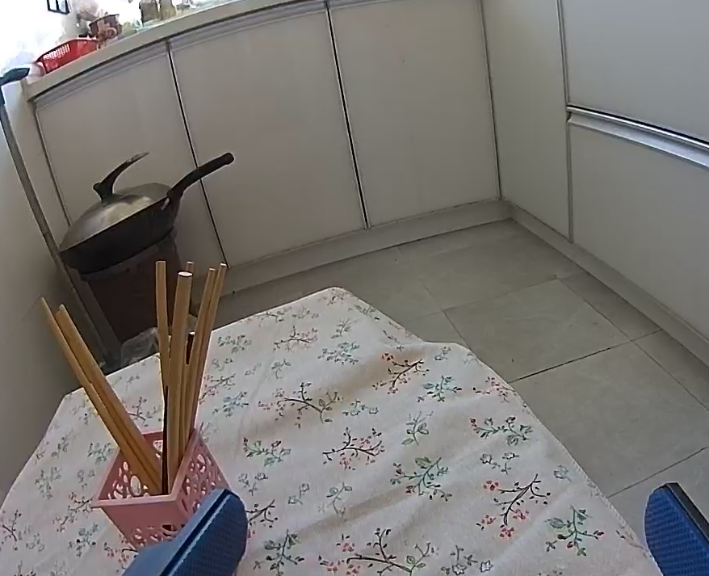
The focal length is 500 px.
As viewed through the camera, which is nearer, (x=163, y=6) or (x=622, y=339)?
(x=622, y=339)

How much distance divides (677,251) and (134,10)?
184.5cm

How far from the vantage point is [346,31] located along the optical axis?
3.795 ft

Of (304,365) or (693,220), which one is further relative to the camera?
(693,220)

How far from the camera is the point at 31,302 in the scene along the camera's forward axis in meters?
0.945

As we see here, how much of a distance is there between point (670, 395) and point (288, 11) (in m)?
1.202

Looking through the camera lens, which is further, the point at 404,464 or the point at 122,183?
the point at 122,183

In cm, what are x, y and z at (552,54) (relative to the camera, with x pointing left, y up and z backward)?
(-39.4, 51.5, -92.2)

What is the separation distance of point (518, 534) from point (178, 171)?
46.97 inches

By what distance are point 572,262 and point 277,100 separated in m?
0.860

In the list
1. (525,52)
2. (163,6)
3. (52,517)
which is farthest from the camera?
(163,6)

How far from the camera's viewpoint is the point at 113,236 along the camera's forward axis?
0.962 metres

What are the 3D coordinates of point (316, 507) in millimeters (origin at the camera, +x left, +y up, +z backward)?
(35, -173, -372)

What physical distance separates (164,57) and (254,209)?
0.488m

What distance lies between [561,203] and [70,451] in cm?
107.5

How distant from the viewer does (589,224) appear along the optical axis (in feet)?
3.223

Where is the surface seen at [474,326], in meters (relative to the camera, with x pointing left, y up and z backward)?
(-0.251, -0.080, -1.024)

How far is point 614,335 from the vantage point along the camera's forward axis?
2.893 ft

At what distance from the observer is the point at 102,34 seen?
1472 millimetres

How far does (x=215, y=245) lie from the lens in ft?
4.408

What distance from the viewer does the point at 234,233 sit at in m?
1.337

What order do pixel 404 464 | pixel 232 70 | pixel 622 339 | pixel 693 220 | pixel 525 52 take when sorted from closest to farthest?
pixel 404 464, pixel 693 220, pixel 622 339, pixel 525 52, pixel 232 70

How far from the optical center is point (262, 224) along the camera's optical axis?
1343 mm
